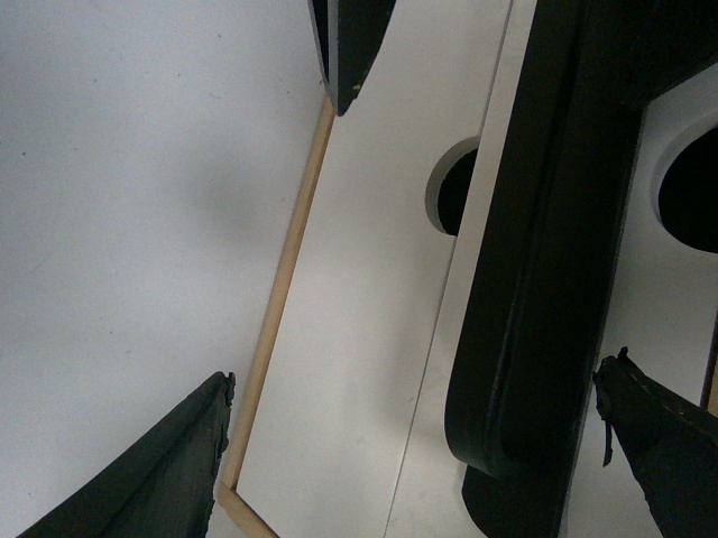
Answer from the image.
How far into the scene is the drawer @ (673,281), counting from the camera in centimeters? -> ~10.9 centimetres
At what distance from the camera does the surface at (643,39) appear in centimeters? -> ~10.8 centimetres
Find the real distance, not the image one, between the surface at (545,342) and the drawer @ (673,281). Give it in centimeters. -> ~3.4 centimetres
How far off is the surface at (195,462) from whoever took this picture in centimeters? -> ~8.3 centimetres
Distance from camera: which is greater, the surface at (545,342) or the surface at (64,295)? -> the surface at (64,295)
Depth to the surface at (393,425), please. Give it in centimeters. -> ~16.2 centimetres
